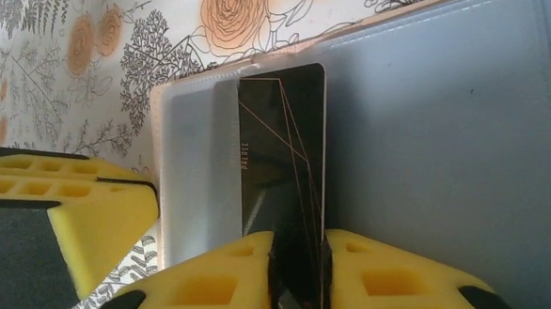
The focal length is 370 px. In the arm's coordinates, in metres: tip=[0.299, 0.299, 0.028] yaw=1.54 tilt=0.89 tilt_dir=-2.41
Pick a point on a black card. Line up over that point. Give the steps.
Black card: at (282, 146)
Spot straight below the gripper: (300, 247)
Gap right in the image ≈ -0.002 m
Gap up in the image ≈ 0.026 m
Image right, in the arm's axes = (cos(yaw), sin(yaw)) = (cos(1.54), sin(1.54)) = (0.031, 1.000)
Image up, in the arm's axes = (-sin(yaw), cos(yaw)) = (-1.000, 0.031)
Move = gap right · image right + gap up · image up = -0.002 · (0.031, 1.000) + 0.026 · (-1.000, 0.031) = (-0.026, -0.001) m
Goal = tip + move = (0.299, 0.299) + (-0.026, -0.001) = (0.273, 0.298) m
Distance to move = √((-0.026)² + (-0.001)²) = 0.026 m
Lined up before the move (within 0.02 m)? 0.026 ≥ 0.02, so no
